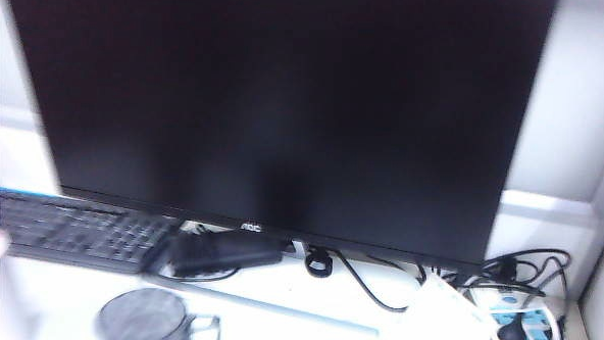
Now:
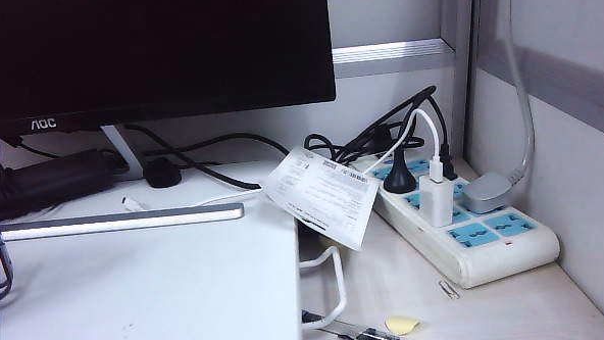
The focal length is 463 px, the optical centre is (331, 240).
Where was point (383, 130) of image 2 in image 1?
[511, 262]
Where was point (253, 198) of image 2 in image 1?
[387, 320]
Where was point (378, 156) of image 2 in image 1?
[499, 289]
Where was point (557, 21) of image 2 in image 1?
out of view
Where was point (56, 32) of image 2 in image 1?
[284, 175]
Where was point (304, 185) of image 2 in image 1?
[431, 326]
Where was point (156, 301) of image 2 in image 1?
out of view
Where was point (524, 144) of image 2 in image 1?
out of view
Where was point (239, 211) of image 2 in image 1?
[375, 337]
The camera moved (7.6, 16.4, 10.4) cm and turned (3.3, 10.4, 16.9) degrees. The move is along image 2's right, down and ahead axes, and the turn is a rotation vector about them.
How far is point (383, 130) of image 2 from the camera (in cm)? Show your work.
Same point in image 1: (511, 262)
Lens distortion: small
Corrected for the turn = (511, 262) rotated by (-3.3, -10.4, -16.9) degrees = (423, 248)
Disparity in y = 248 - 130 = 118 px
Pixels from centre = 248 - 240 = 8 px
Depth = (focal length × move down - pixels from centre × move ahead) / disparity = (463 × 16.4 - 8 × 10.4) / 118 = (7593.2 - 83.2) / 118 = 7510 / 118 = 63.6 cm
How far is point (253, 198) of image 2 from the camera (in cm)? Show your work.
Same point in image 1: (387, 320)
Lens distortion: small
Corrected for the turn = (387, 320) rotated by (-3.3, -10.4, -16.9) degrees = (329, 339)
Disparity in y = 339 - 198 = 141 px
Pixels from centre = 339 - 240 = 99 px
Depth = (focal length × move down - pixels from centre × move ahead) / disparity = (463 × 16.4 - 99 × 10.4) / 141 = (7593.2 - 1029.6) / 141 = 6563.6 / 141 = 46.6 cm
